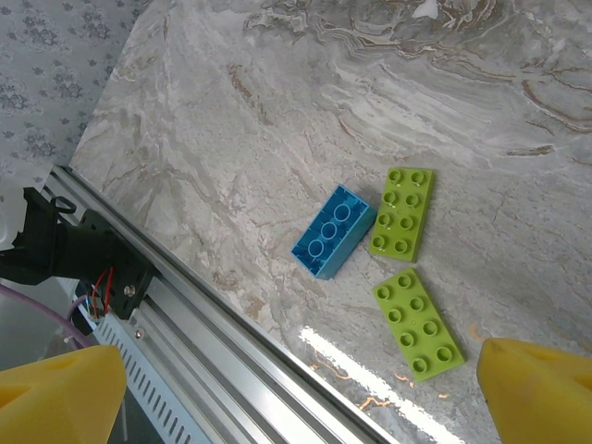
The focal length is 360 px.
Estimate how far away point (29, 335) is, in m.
0.521
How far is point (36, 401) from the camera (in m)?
0.065
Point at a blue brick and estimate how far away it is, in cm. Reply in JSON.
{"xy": [342, 222], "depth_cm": 25.8}
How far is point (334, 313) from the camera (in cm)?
26.7
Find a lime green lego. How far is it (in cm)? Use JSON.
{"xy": [430, 351], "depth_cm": 21.4}
